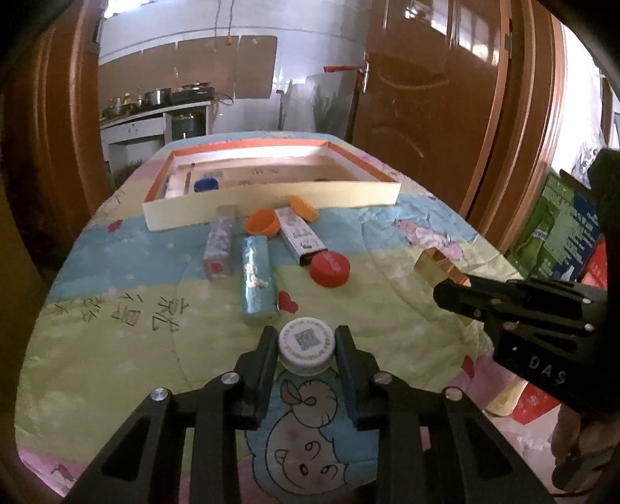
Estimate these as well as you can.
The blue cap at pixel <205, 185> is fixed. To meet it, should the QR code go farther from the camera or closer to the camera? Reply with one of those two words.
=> farther
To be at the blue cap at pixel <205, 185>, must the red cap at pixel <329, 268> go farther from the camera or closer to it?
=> farther
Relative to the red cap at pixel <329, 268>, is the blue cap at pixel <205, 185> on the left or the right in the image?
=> left
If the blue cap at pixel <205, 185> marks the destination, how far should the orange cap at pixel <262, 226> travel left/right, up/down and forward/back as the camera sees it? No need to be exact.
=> left 8 centimeters; up 6 centimeters; forward 5 centimeters
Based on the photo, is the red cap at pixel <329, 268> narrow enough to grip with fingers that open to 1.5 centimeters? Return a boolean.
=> false
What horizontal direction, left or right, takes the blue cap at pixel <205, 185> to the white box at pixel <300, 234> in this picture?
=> right
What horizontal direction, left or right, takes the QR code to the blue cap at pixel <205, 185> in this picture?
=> left
